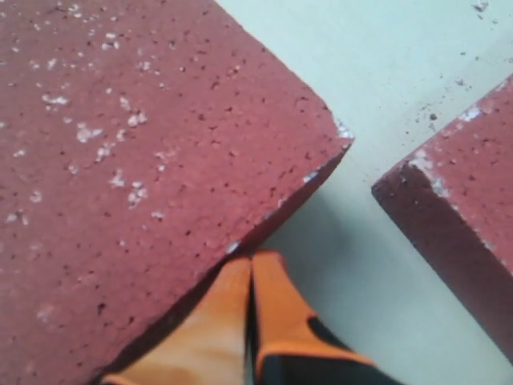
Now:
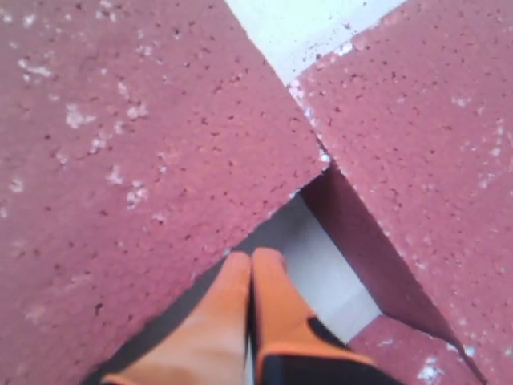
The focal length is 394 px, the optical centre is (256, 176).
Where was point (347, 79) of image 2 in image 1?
[478, 145]
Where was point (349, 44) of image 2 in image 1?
[475, 108]
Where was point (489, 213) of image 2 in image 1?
out of view
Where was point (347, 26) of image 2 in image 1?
[461, 83]
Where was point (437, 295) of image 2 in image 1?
out of view
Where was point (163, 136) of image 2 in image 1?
moved
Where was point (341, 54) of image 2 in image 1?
[467, 120]
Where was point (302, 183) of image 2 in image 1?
moved
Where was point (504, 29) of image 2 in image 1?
out of view
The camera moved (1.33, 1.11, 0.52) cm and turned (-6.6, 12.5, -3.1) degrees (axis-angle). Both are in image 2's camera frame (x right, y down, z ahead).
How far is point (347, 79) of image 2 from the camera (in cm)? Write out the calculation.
Same point in image 1: (478, 145)
Lens distortion: small
Corrected for the turn = (478, 145) rotated by (6.6, -12.5, 3.1) degrees = (380, 113)
Shift in y = 113 - 79 = 34 px
Pixels from centre = 113 - 176 = -63 px
Depth = (focal length * move down - pixels from centre * move ahead) / shift = (394 * 1.11 - (-63) * 0.52) / 34 = (437.34 - (-32.76)) / 34 = 470.1 / 34 = 13.8 cm
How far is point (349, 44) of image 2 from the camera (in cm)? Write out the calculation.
Same point in image 1: (475, 108)
Lens distortion: small
Corrected for the turn = (475, 108) rotated by (6.6, -12.5, 3.1) degrees = (381, 77)
Shift in y = 77 - 44 = 33 px
Pixels from centre = 77 - 176 = -99 px
Depth = (focal length * move down - pixels from centre * move ahead) / shift = (394 * 1.11 - (-99) * 0.52) / 33 = (437.34 - (-51.48)) / 33 = 488.82 / 33 = 14.8 cm
